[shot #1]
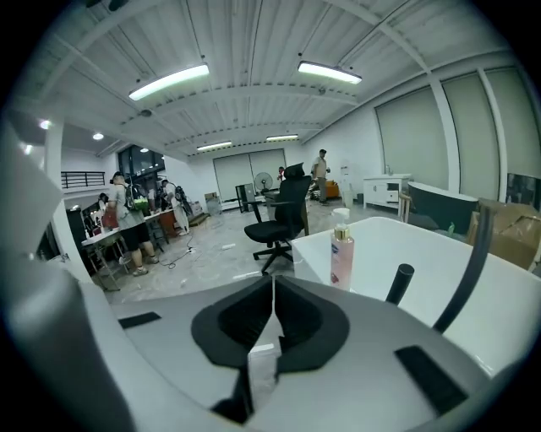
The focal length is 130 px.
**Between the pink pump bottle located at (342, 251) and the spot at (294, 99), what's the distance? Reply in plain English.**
Roughly 3.60 m in a straight line.

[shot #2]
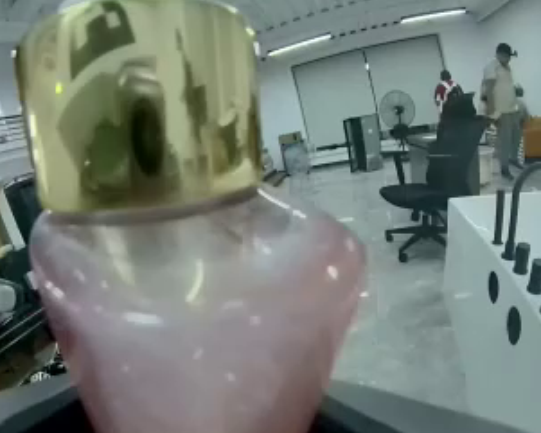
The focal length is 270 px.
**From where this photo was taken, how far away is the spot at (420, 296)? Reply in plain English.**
It's roughly 1.60 m from the lens.

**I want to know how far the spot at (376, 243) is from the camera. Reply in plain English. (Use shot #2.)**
It's 2.38 m away.

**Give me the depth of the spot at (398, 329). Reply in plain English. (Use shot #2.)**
Around 1.38 m.

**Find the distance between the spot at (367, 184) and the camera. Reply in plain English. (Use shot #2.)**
Close to 4.36 m.

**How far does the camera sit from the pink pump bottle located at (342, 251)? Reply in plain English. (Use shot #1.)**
Depth: 0.28 m.

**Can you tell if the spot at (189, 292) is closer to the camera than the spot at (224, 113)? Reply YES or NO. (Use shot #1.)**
YES.

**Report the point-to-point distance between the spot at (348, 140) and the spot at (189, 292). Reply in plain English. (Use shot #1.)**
roughly 4.94 m

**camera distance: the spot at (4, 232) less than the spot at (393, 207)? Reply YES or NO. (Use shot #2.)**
YES.

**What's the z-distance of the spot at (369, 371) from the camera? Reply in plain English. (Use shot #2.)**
Around 1.16 m.

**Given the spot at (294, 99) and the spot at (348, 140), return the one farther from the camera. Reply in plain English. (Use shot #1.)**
The spot at (348, 140) is farther.

